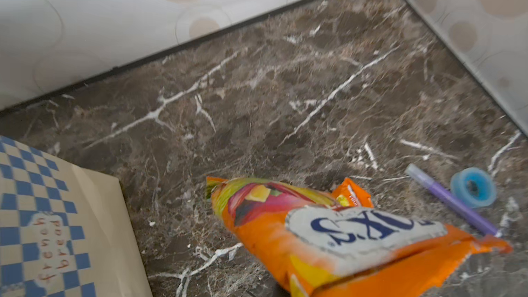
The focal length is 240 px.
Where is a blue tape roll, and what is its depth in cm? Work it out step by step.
Location: (473, 186)
Edge pixels: (456, 196), (492, 180)
Span in the image = sqrt((492 - 456)**2 + (196 - 180)**2) = 39 px
Real span ~ 5.4 cm
Distance from the camera = focal length * real span / span in the image = 240 * 5.4 / 39 = 33.2 cm
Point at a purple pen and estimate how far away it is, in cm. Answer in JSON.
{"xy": [475, 219], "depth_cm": 30.6}
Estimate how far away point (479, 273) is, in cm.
29.4
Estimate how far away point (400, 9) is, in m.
0.461
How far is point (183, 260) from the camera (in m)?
0.289
